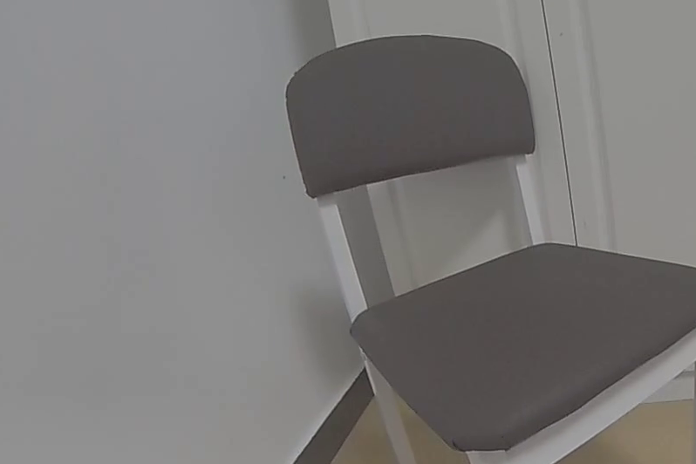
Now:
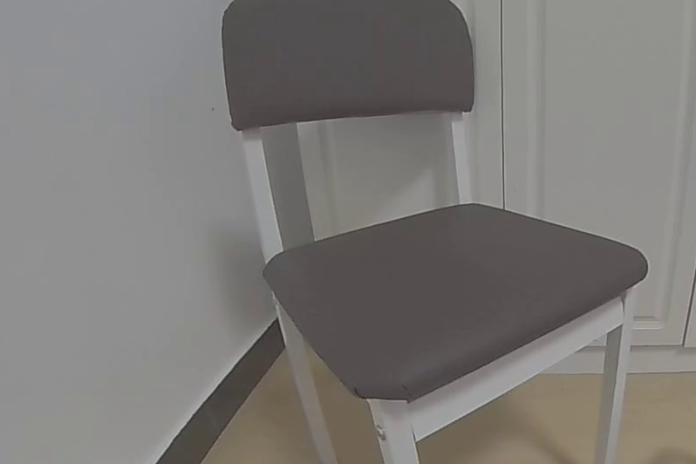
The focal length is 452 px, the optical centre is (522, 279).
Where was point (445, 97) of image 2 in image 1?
[507, 142]
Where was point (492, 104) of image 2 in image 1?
[553, 142]
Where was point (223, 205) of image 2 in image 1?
[303, 266]
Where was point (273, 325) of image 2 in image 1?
[361, 376]
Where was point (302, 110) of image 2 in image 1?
[370, 172]
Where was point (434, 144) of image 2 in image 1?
[502, 188]
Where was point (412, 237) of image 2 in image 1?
[491, 284]
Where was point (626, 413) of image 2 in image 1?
out of view
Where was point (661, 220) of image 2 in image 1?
out of view
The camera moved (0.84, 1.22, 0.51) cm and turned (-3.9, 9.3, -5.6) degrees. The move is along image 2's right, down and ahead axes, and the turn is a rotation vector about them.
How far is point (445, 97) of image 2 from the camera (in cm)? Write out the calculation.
Match in image 1: (507, 142)
Lens distortion: too large to triangulate
Depth ≈ 69.0 cm
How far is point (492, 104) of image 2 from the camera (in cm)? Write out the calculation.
Match in image 1: (553, 142)
Lens distortion: small
Corrected for the turn = (553, 142) rotated by (3.9, -9.3, 5.6) degrees = (495, 108)
Disparity in y = 108 - 104 = 4 px, too small to triangulate
Depth ≈ 77.6 cm
